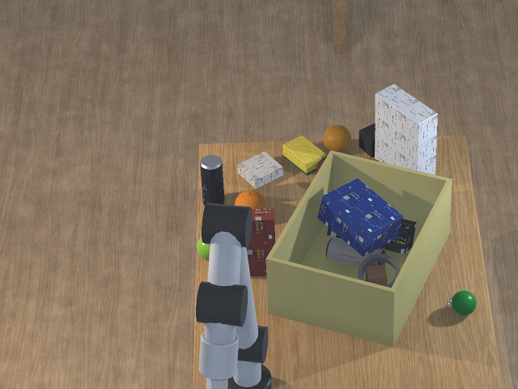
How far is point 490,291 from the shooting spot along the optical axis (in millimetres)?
5178

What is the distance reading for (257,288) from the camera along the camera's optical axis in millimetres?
4190

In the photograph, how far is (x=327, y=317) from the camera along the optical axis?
4057 millimetres

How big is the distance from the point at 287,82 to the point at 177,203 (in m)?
0.676

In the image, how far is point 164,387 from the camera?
16.213 ft

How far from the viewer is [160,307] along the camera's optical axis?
5177 millimetres

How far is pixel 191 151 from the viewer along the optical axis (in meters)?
5.699

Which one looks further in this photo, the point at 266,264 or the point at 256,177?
the point at 256,177

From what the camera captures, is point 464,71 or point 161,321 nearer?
point 161,321

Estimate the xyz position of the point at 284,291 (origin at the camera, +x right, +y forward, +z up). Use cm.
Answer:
(5.7, 405.9, -21.6)

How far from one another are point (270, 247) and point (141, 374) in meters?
0.967

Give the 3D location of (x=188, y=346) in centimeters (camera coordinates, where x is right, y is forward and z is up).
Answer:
(-19.7, 505.7, -42.2)

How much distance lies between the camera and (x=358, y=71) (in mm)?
5977

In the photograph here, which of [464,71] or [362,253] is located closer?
[362,253]

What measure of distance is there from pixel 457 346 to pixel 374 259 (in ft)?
0.937

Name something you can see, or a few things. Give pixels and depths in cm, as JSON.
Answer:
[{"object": "sponge", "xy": [303, 154], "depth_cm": 448.8}]

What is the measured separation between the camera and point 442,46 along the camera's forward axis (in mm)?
6064

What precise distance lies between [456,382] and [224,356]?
2.319 feet
